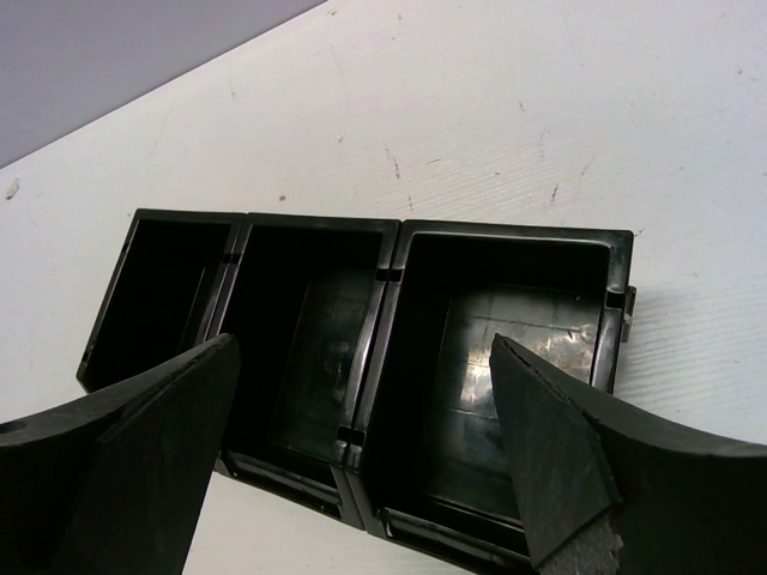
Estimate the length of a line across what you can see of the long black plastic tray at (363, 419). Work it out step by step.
Real span ≈ 18.3 cm
Edge pixels: (302, 503), (399, 223)
Span in pixels = √((399 − 302)² + (503 − 223)²) = 296 px
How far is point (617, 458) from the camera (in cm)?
7.0
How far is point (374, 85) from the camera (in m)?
0.418
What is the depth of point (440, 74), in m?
0.392
